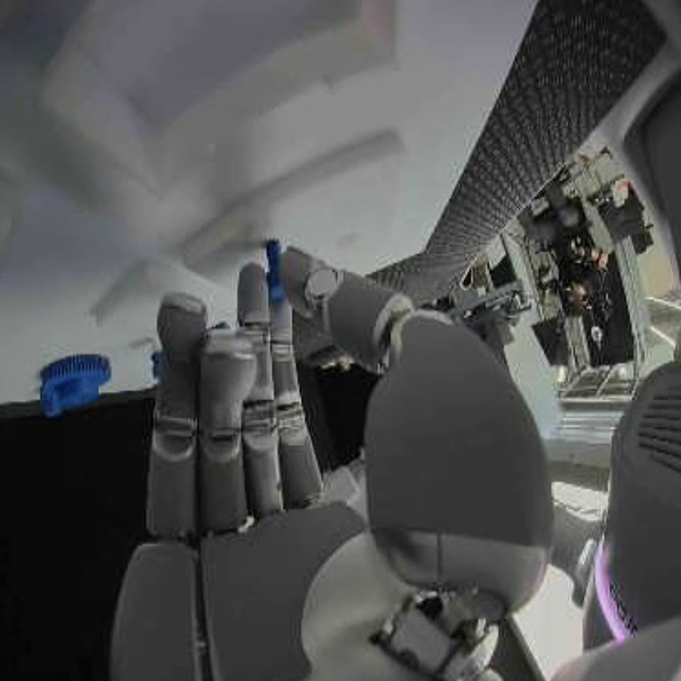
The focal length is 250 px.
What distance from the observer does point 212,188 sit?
0.255 feet

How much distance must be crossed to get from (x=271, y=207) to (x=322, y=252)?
62 mm

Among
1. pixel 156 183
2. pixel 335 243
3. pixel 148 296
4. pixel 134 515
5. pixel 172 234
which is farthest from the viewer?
pixel 134 515

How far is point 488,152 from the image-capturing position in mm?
124

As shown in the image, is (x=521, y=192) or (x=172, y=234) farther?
(x=521, y=192)

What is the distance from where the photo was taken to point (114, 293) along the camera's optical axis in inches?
3.59

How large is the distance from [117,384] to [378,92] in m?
0.31

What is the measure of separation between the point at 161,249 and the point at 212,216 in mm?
27

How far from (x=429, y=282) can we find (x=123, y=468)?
56.5 cm

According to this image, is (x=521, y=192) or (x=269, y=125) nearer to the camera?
(x=269, y=125)

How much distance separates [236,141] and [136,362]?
206 mm

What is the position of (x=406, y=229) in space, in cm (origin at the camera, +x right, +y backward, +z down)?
(5.1, -18.0, -6.9)

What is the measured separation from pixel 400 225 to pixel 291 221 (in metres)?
0.09

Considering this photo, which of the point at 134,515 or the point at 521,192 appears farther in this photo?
the point at 134,515

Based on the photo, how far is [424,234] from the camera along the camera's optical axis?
0.20 meters

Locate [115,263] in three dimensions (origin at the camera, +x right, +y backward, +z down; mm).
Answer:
(-97, -78, -29)

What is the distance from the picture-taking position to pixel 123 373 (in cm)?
18.4

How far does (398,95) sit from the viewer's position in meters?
0.07

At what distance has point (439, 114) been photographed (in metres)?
0.08

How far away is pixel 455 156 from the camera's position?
114 mm

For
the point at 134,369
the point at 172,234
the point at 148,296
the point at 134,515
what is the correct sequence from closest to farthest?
the point at 172,234 → the point at 148,296 → the point at 134,369 → the point at 134,515

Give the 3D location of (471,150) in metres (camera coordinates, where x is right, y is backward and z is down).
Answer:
(0.074, -0.113, -0.085)

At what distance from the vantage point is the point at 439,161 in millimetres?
115
